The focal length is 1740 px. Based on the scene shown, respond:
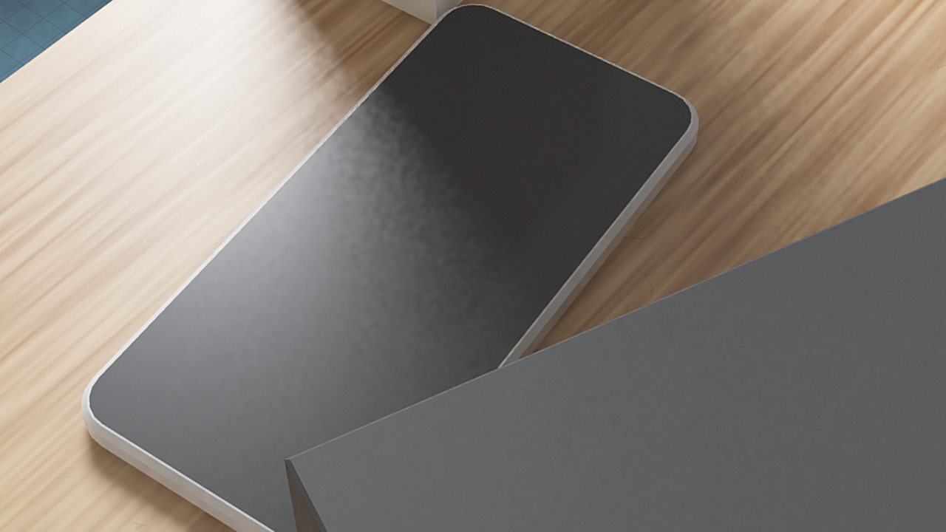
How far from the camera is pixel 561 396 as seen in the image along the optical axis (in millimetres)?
308

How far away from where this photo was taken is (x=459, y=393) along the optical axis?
0.31 meters

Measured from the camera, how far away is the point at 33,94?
453 millimetres

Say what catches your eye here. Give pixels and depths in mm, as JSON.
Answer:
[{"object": "phone", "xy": [392, 261], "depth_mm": 409}]

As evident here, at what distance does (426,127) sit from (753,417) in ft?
0.51

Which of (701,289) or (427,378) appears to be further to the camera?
(427,378)

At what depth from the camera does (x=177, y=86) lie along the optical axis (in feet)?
1.49

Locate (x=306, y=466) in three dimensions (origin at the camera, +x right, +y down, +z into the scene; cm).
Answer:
(-2.9, 3.5, 30.0)

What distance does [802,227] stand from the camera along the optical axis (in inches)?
16.71

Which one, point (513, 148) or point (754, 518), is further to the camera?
point (513, 148)

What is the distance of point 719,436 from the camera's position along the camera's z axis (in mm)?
303

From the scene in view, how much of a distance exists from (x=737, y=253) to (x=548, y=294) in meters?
0.05

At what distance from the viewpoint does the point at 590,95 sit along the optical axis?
1.444ft

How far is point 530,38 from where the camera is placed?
0.45 meters

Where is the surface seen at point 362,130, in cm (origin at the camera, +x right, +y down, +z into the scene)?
(-2.8, -3.4, 43.3)

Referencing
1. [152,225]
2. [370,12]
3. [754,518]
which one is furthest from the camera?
[370,12]

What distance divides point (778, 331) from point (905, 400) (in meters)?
0.03

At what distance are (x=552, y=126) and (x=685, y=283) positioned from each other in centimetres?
5.3
